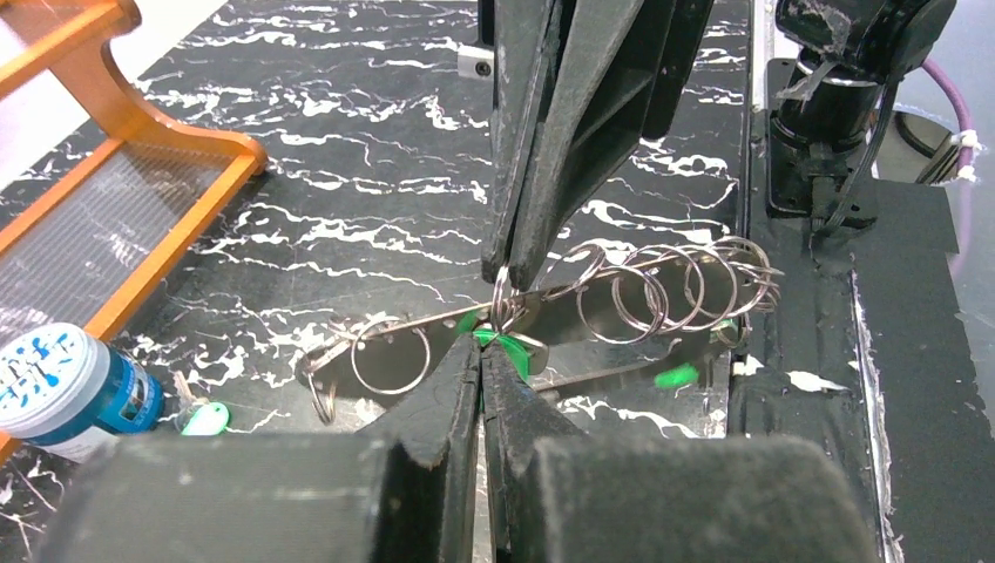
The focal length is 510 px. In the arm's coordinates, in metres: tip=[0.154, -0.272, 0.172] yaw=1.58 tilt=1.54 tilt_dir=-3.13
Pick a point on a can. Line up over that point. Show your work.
Can: at (81, 395)
Going straight down, the gripper lands at: (518, 499)
Gap right in the picture ~ -0.239 m
Gap up in the picture ~ 0.047 m
Picture right, in the arm's axes = (cos(yaw), sin(yaw)) = (cos(1.58), sin(1.58)) = (-0.009, 1.000)
Picture up, in the arm's axes = (-sin(yaw), cos(yaw)) = (-1.000, -0.009)
Move = gap right * picture right + gap up * picture up = -0.239 * (-0.009, 1.000) + 0.047 * (-1.000, -0.009) = (-0.045, -0.239) m
Target = tip + move = (0.154, -0.272) + (-0.045, -0.239) = (0.109, -0.511) m
Length of the move = sqrt((-0.045)**2 + (-0.239)**2) = 0.243 m
Lined up before moving (within 0.02 m)? 0.243 >= 0.02, so no
